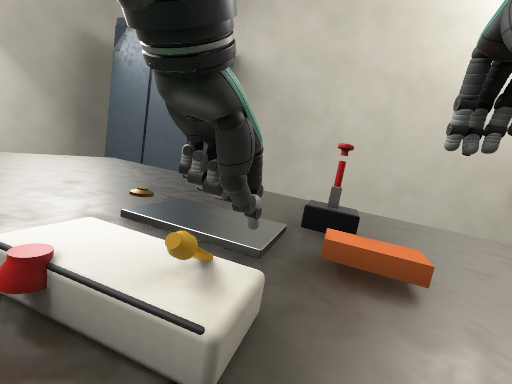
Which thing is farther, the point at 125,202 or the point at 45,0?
the point at 45,0

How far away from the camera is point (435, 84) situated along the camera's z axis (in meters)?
2.044

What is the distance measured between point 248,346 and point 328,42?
2608mm

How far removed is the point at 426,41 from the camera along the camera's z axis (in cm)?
203.9

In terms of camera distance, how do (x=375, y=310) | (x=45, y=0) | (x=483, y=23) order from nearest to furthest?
(x=375, y=310) < (x=483, y=23) < (x=45, y=0)

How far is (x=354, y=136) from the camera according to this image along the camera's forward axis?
226.7cm

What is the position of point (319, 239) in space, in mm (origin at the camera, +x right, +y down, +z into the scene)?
(129, 96, 519)

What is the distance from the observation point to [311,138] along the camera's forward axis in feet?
7.833

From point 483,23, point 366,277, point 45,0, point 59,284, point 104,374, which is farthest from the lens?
point 45,0

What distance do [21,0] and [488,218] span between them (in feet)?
12.970

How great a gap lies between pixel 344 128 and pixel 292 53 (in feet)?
2.800

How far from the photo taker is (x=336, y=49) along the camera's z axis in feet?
7.398

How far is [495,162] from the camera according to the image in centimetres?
196.3

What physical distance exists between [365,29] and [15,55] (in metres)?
2.801

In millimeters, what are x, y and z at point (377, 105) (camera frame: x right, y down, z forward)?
(1038, -739, 2188)

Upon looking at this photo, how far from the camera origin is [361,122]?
2240mm

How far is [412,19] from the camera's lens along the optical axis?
2056mm

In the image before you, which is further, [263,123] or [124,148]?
[263,123]

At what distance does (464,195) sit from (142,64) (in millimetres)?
2838

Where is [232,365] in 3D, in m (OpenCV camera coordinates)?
(-0.016, 0.121, 0.179)

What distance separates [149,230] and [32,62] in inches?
102.02

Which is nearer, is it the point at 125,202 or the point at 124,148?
the point at 125,202

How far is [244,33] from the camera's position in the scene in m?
2.508
